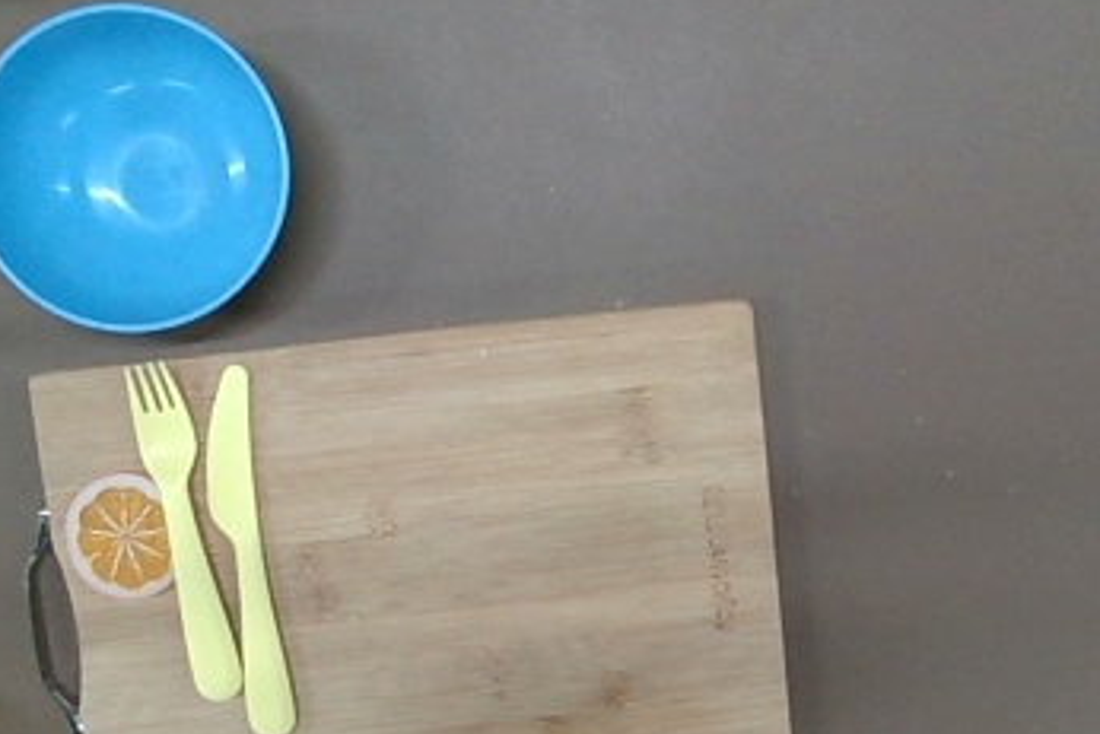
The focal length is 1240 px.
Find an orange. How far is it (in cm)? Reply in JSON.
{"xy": [116, 538], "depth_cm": 55.5}
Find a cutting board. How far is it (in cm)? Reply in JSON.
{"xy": [519, 509], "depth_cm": 56.3}
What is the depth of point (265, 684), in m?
0.562
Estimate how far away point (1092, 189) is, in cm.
57.3
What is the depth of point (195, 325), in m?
0.565
